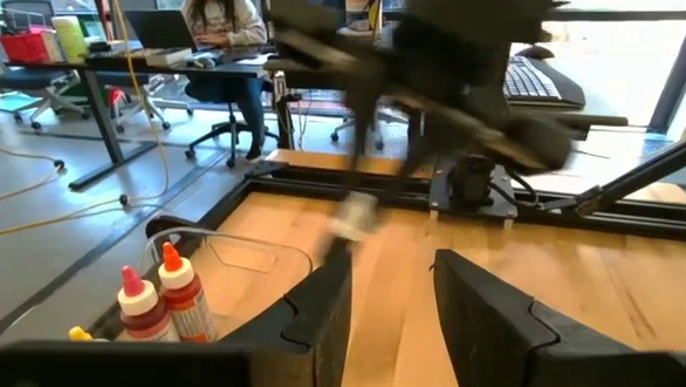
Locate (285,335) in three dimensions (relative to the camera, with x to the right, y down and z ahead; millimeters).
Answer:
(-9, 23, 60)

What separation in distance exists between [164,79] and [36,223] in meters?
1.48

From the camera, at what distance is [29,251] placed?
1.77 metres

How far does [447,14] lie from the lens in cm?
19.1

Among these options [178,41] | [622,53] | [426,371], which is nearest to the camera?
[426,371]

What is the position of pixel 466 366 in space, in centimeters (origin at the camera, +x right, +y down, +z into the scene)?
(2.7, 3.7, 8.0)

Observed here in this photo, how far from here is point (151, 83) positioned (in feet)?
9.70

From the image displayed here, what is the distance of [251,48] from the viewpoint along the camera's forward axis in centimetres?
204.0

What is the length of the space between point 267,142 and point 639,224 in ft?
7.83

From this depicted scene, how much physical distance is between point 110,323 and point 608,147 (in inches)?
112.41

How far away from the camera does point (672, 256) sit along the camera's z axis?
1.545 ft

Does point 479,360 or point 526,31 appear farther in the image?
point 526,31

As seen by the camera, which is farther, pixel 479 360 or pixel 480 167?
pixel 480 167

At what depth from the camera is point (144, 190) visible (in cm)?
223.9

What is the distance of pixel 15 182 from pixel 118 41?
3.834ft

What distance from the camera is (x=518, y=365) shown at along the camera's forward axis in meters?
0.06

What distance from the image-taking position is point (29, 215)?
202.3 centimetres

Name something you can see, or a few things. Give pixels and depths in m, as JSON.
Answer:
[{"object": "table", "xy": [242, 69], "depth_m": 1.643}]
